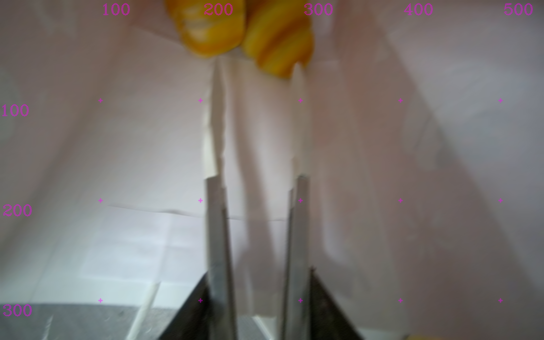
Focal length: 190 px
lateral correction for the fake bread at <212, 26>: 4 cm to the left
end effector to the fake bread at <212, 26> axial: 15 cm
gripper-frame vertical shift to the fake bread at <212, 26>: 12 cm up
